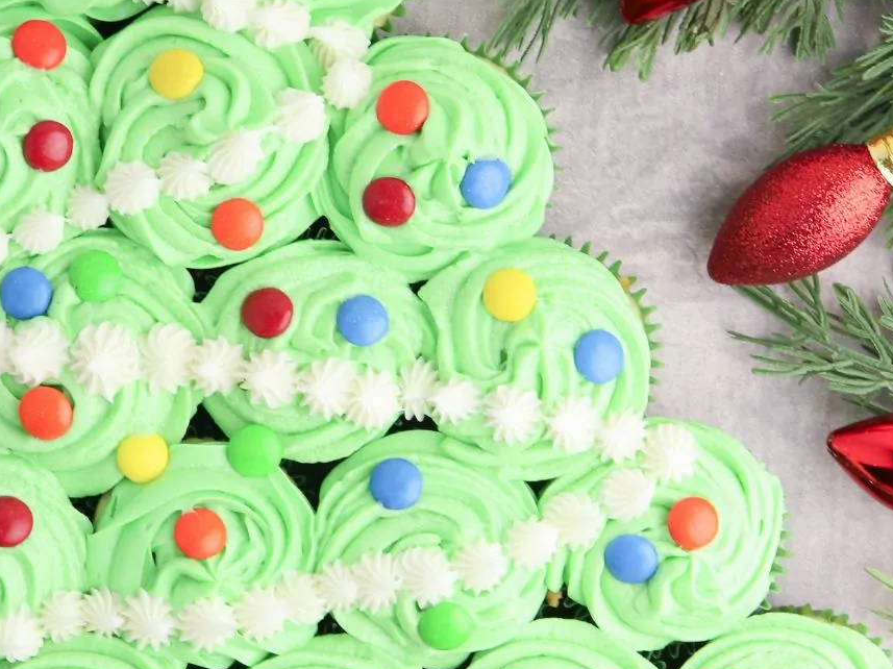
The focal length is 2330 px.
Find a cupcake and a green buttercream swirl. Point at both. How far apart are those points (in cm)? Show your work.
Cupcake: pixel (82, 356), depth ≈ 59.9 cm
Green buttercream swirl: pixel (200, 128), depth ≈ 59.7 cm
Difference across the image ≈ 6.6 cm
Depth difference = 59.9 - 59.7 = 0.2 cm
Total distance = sqrt(difference across the image^2 + depth difference^2) = sqrt(6.6^2 + 0.2^2) = 6.6 cm
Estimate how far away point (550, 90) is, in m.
0.647
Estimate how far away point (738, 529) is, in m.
0.612
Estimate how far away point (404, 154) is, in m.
0.602
